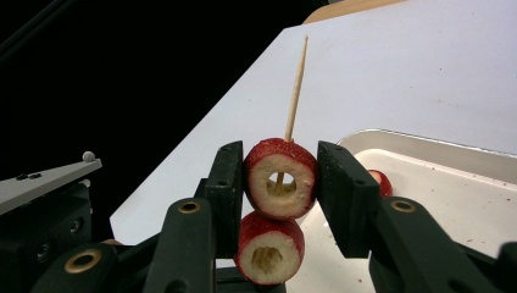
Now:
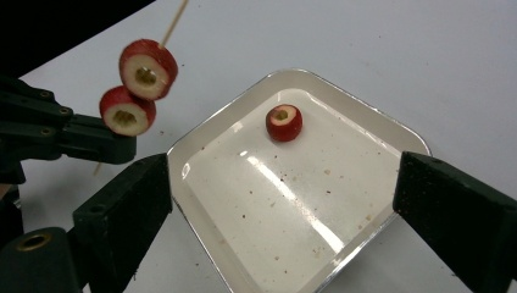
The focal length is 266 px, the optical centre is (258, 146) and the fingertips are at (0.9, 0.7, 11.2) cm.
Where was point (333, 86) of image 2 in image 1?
[411, 136]
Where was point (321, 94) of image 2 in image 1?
[400, 148]
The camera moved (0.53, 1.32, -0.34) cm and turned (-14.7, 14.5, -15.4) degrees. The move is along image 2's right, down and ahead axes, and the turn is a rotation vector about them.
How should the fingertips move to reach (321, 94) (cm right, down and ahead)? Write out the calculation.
Match in image 1: (400, 148)
Lens distortion: small
Corrected for the turn = (400, 148) rotated by (14.7, -14.5, 15.4) degrees = (328, 109)
Disparity in y = 109 - 94 = 15 px
Pixels from centre = 109 - 146 = -37 px
Depth = (focal length * move down - pixels from centre * move ahead) / disparity = (266 * 1.32 - (-37) * (-0.34)) / 15 = (351.12 - 12.58) / 15 = 338.54 / 15 = 22.6 cm
Right of the camera = (x - centre x) * depth / focal length = (321 - 258) * 22.6 / 266 = 5.4 cm
Down from the camera = (y - centre y) * depth / focal length = (94 - 146) * 22.6 / 266 = -4.4 cm
Offset = (right, down, depth) - fingertips = (5.4, -4.4, 22.6) - (0.9, 0.7, 11.2) = (4.5, -5.1, 11.4) cm
Is that point where the fingertips would close? no
